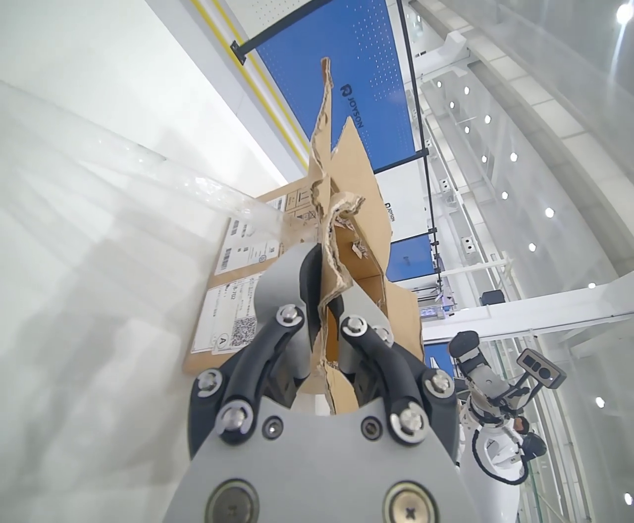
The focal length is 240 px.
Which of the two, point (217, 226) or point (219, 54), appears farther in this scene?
point (219, 54)

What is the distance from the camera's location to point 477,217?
6325 mm

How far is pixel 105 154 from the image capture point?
8.64 inches

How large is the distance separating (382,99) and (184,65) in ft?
6.846

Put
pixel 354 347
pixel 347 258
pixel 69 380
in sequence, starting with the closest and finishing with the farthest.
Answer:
pixel 354 347, pixel 69 380, pixel 347 258

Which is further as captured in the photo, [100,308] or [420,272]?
[420,272]

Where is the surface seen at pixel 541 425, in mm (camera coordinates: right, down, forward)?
(5614, 4223, 5516)

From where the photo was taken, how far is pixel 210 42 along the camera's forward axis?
1390 millimetres

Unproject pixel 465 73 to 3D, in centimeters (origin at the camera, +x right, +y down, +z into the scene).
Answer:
(400.8, -532.2, 629.6)

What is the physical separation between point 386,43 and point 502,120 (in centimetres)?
594.1

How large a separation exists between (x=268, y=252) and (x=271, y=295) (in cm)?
15.4

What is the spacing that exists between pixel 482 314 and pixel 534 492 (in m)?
4.938

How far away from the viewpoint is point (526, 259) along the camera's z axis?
5685 millimetres

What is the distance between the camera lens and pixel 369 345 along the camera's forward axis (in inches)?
3.35

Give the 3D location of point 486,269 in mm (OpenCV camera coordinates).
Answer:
(4150, 188, 5924)

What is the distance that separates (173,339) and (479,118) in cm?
852.4

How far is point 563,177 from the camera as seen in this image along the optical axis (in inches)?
179.67

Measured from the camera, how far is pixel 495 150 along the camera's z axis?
6007 millimetres

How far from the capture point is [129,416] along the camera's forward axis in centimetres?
19.0

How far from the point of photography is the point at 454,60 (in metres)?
6.183

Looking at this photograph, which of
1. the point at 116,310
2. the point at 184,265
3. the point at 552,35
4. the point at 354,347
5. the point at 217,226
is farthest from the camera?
the point at 552,35

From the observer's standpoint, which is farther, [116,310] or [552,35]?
[552,35]

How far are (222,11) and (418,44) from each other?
797.3 centimetres
